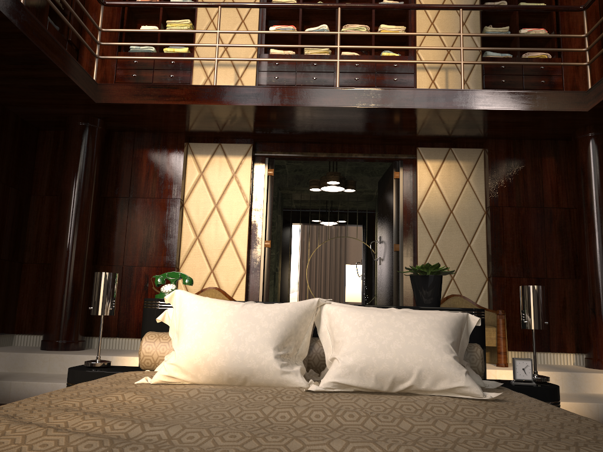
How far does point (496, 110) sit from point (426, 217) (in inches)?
42.7

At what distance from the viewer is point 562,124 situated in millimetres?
4236

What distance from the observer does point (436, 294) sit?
237 cm

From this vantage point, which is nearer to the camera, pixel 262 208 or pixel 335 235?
pixel 262 208

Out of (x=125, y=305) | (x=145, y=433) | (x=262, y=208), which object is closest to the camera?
(x=145, y=433)

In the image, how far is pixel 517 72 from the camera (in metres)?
4.88

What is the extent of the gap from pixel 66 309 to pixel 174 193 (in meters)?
1.30

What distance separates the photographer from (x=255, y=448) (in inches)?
33.2

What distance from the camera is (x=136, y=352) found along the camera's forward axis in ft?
13.7

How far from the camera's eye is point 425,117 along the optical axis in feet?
13.7

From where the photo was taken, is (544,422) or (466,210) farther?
(466,210)

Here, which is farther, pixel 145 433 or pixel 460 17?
pixel 460 17

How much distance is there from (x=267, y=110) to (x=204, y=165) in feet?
3.08

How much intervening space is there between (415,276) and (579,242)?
2.54 metres

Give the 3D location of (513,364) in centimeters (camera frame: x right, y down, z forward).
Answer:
(83, 54, 204)

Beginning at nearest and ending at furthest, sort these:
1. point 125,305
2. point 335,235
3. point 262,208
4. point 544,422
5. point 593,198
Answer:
point 544,422
point 593,198
point 125,305
point 262,208
point 335,235

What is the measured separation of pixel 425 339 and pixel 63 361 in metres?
3.11

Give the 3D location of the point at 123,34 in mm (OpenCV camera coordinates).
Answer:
(-1754, -1887, 5141)

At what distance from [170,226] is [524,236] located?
10.0 feet

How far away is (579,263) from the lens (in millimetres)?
4411

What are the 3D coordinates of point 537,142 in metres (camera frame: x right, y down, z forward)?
(2.08, -0.73, 4.60)

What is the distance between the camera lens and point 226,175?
15.5 feet

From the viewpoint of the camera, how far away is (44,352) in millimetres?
3901
